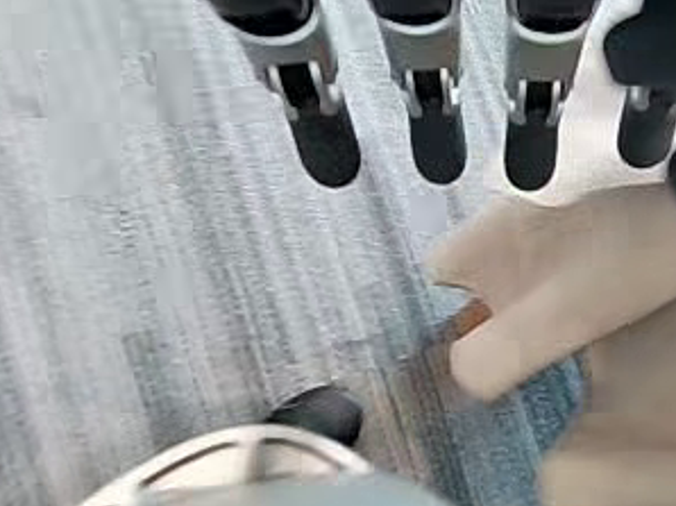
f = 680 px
How far does the spot at column 320, row 96 lie from the point of view of this shot? Measure in cm.
15.0 cm.
Tell me the distance from the viewpoint to the spot at column 105, row 311. Measure in cm.
59.4 cm.
Compute the depth of the spot at column 423, row 205 in camera coordinates. Measure in cm.
62.7 cm.
